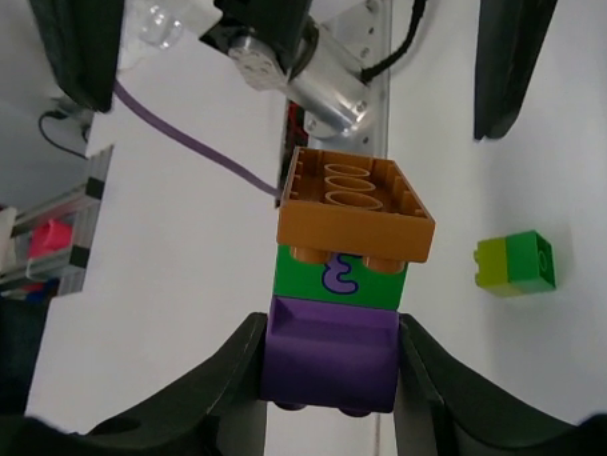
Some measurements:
From where the picture was taken, the green-yellow lego seen at (515, 263) is about 31.5 cm away.
Between the spot at (190, 335) and the spot at (104, 174), the one closer to the camera is the spot at (190, 335).
The range from the camera to the spot at (419, 314) is 38.2 cm.
